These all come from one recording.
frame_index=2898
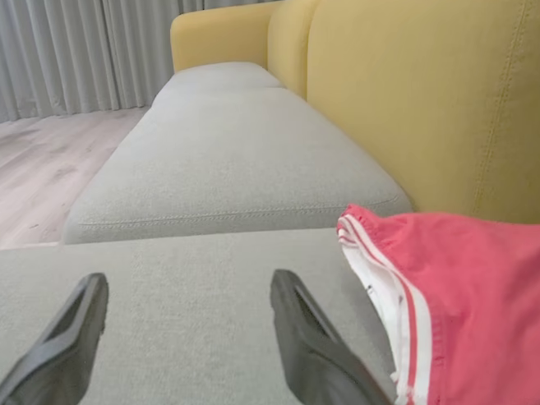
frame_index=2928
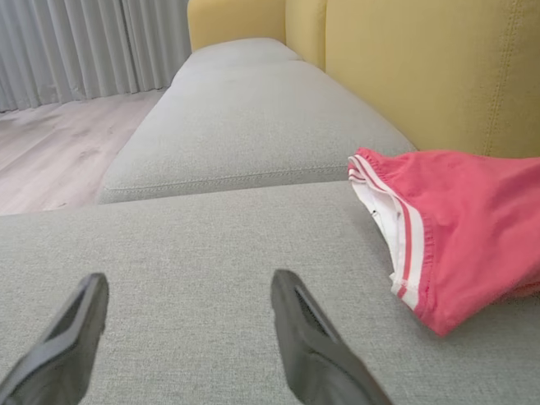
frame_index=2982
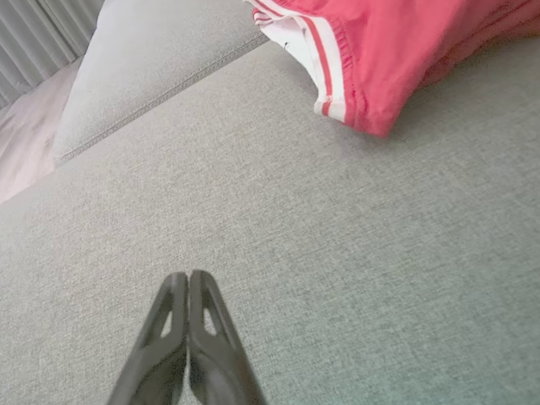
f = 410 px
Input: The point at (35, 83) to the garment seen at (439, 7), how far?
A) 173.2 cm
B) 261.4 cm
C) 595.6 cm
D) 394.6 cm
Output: D) 394.6 cm
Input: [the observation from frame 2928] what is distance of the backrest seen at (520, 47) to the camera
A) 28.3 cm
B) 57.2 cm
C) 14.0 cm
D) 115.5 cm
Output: B) 57.2 cm
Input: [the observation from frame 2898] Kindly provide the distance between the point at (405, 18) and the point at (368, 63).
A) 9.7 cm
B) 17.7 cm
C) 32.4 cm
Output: B) 17.7 cm
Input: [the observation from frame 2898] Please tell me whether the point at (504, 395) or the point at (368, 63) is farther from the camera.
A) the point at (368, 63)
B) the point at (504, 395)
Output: A) the point at (368, 63)
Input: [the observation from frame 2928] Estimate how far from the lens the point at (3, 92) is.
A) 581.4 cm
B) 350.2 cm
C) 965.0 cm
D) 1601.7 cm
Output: B) 350.2 cm
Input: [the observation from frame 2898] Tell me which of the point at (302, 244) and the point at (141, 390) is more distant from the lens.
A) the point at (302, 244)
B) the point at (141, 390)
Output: A) the point at (302, 244)
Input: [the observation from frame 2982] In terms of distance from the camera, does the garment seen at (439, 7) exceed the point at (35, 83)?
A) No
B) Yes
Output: A) No
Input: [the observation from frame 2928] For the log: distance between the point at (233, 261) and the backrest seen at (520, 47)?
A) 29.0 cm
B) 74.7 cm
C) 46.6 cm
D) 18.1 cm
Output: C) 46.6 cm
